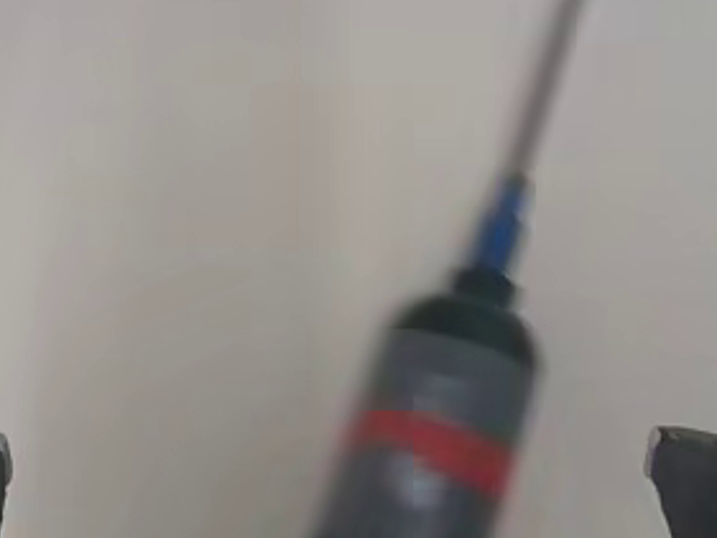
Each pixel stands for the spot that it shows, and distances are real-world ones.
How far is it from point x=312, y=248 over to point x=539, y=342?
Answer: 5.5 cm
How far is it from point x=498, y=309 over to point x=361, y=452?
Answer: 4.2 cm
How far is it from point x=450, y=432 over to point x=501, y=521?
Answer: 2.6 cm
Quick one: depth of point x=450, y=432?
Answer: 18.6 cm
Point x=361, y=452 further away than point x=312, y=248?
Answer: No
What's the depth of point x=539, y=342 in this frame?
Answer: 21.5 cm
